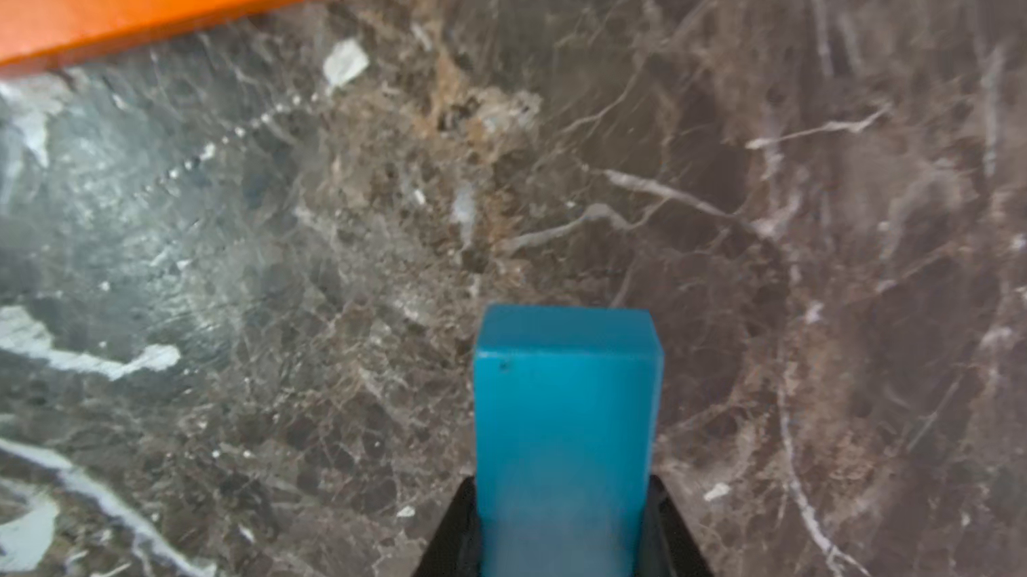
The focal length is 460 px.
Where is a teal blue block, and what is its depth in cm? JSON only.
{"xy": [569, 367], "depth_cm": 7.0}
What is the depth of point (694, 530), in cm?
18.6
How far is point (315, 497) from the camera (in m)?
0.131
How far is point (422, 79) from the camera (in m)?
0.107
